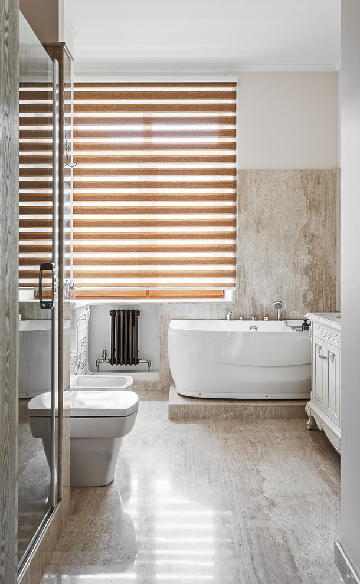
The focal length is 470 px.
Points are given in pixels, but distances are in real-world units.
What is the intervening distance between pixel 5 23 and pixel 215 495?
2261mm

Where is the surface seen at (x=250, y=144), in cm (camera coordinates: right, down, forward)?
(68, -142, 454)

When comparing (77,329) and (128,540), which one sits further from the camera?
(77,329)

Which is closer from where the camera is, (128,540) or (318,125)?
(128,540)

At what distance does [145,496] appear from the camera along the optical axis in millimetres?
2463

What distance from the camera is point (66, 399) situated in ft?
7.05

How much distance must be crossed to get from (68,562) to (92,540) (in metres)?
0.17

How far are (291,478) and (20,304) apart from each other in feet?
6.38

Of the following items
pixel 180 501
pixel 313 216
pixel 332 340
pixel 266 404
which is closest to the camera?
pixel 180 501

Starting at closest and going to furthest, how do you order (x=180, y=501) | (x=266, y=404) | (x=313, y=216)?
(x=180, y=501), (x=266, y=404), (x=313, y=216)

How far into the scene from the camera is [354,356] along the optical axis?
181cm

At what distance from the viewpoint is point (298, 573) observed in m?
1.82

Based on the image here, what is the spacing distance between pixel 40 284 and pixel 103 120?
3.24m

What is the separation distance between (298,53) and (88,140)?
6.87 ft

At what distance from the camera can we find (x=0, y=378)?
124cm

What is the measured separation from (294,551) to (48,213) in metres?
1.74

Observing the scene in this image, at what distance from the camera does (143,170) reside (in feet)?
15.0

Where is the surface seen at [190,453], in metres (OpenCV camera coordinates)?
(0.07, 1.05, 3.07)

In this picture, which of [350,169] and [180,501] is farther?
[180,501]

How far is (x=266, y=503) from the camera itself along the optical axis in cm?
240

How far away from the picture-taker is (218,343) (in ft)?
12.7

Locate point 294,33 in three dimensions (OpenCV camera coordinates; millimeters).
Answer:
(931, -2111, 3848)

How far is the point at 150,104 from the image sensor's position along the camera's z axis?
15.0 feet
